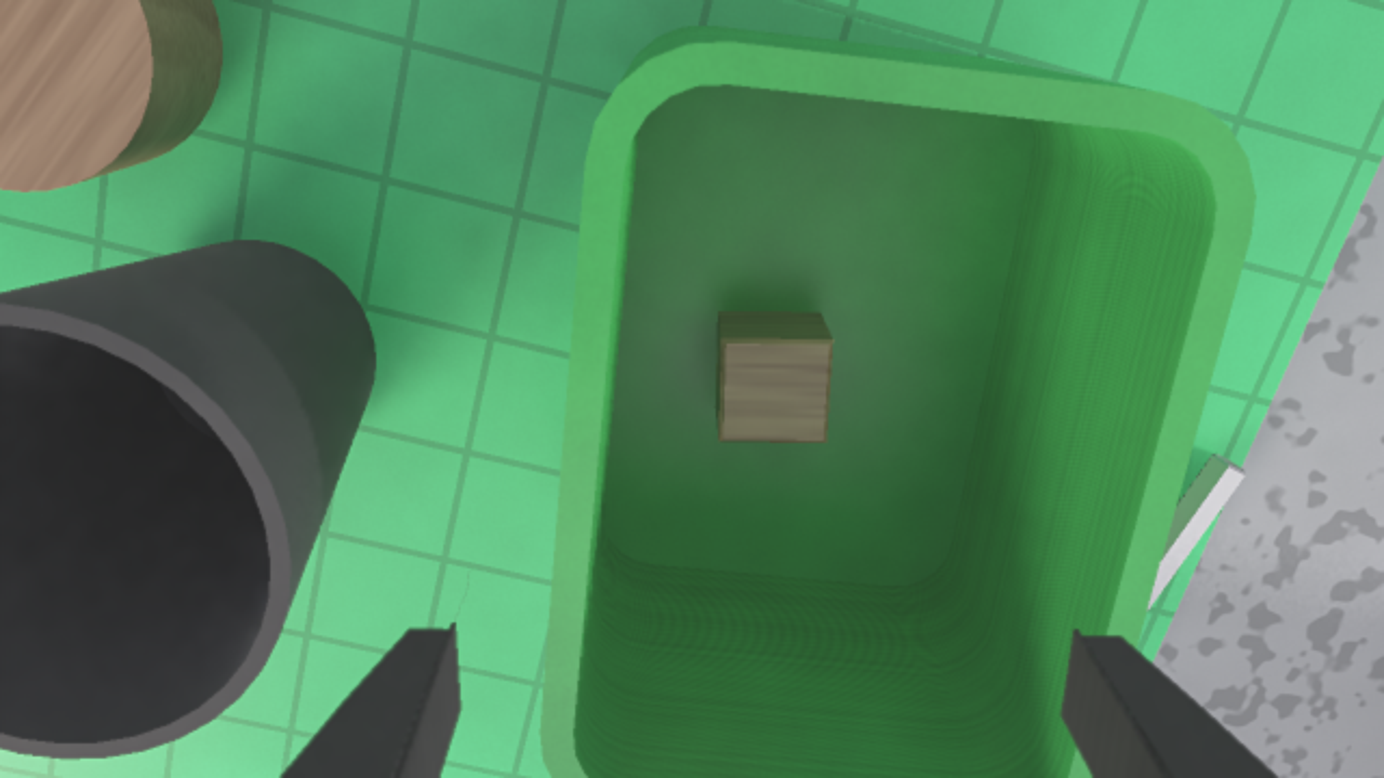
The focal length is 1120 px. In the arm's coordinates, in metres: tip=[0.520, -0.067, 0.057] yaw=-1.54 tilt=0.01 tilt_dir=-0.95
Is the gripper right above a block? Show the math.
Block: pixel (773, 377)
Going straight down, the gripper lands at: (722, 365)
Error right in the image ≈ 0.010 m
Error up in the image ≈ -0.002 m
Image right, in the arm's axes = (cos(yaw), sin(yaw)) = (cos(-1.54), sin(-1.54)) = (0.031, -1.000)
Image up, in the arm's axes = (-sin(yaw), cos(yaw)) = (1.000, 0.031)
Move = error right × image right + error up × image up = 0.010 × (0.031, -1.000) + (-0.002) × (1.000, 0.031) = (-0.002, -0.010) m
Goal = tip + move = (0.520, -0.067) + (-0.002, -0.010) = (0.518, -0.077) m
Length of the move = √((-0.002)² + (-0.010)²) = 0.010 m
Lined up (within 0.02 m)? 0.010 < 0.02, so yes
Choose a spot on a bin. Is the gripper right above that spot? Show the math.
Bin: pixel (950, 407)
Going straight down, the gripper lands at: (722, 365)
Error right in the image ≈ 0.054 m
Error up in the image ≈ -0.017 m
Image right, in the arm's axes = (cos(yaw), sin(yaw)) = (cos(-1.54), sin(-1.54)) = (0.031, -1.000)
Image up, in the arm's axes = (-sin(yaw), cos(yaw)) = (1.000, 0.031)
Move = error right × image right + error up × image up = 0.054 × (0.031, -1.000) + (-0.017) × (1.000, 0.031) = (-0.015, -0.055) m
Goal = tip + move = (0.520, -0.067) + (-0.015, -0.055) = (0.505, -0.122) m
Length of the move = √((-0.015)² + (-0.055)²) = 0.057 m
Lined up (within 0.02 m)? 0.057 ≥ 0.02, so no
